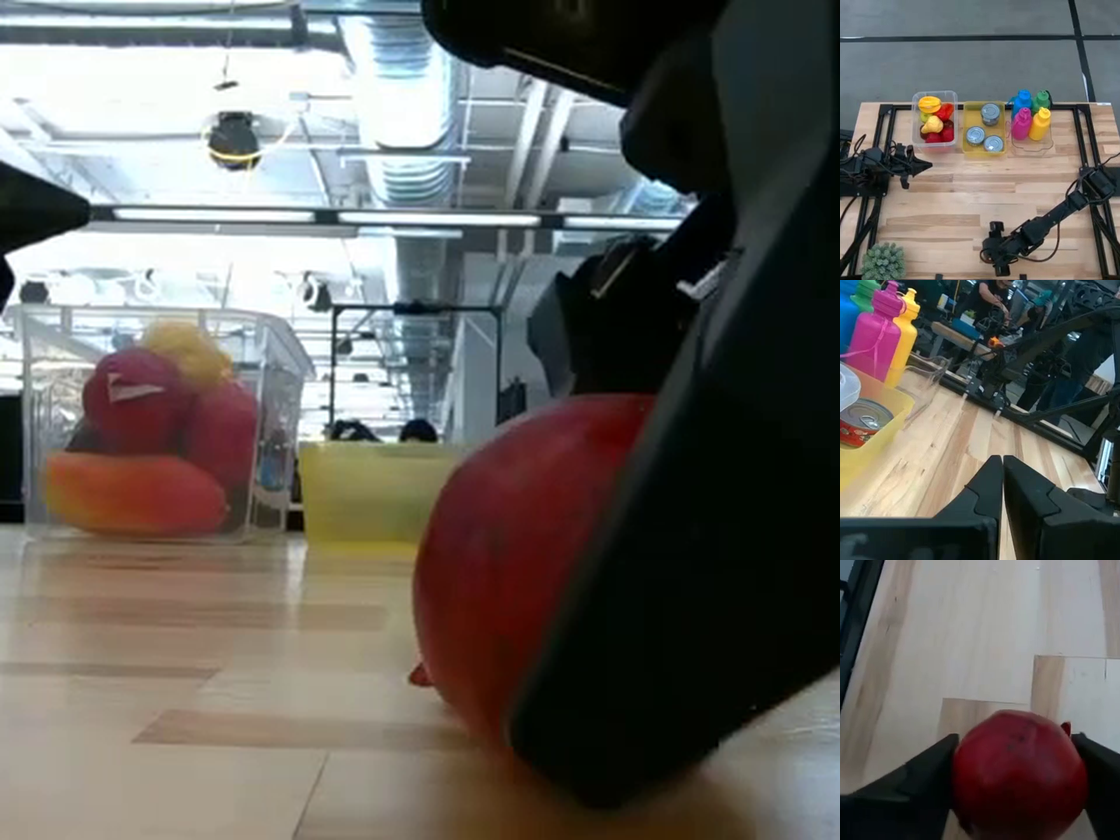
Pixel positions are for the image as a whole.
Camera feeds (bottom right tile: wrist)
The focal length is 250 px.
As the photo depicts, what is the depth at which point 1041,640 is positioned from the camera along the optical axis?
12.2cm

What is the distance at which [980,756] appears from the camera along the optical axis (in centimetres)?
7.2

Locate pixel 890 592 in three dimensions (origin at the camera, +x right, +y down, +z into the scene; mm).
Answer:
(-51, -61, 146)

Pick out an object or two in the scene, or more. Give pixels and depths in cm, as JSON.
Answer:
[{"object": "counter", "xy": [998, 631], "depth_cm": 12.7}, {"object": "red pomegranate", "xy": [1019, 772], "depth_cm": 6.8}]

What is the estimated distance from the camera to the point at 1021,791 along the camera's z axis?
0.067 metres

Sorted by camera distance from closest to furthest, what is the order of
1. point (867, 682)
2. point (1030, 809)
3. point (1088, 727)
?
point (1030, 809)
point (1088, 727)
point (867, 682)

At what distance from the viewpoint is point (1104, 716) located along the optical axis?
0.350 feet

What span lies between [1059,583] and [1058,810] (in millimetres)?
112

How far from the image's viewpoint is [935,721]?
11.8cm

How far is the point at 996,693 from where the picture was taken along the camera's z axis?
118 millimetres

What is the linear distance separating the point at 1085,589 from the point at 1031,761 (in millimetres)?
102

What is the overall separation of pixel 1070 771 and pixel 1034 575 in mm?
107

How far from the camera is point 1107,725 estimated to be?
10.6 centimetres

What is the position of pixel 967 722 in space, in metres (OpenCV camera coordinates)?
(-0.006, 0.010, 0.115)

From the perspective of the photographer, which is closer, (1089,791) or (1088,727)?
(1089,791)

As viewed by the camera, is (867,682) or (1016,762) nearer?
(1016,762)

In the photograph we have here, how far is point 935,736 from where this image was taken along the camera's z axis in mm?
116
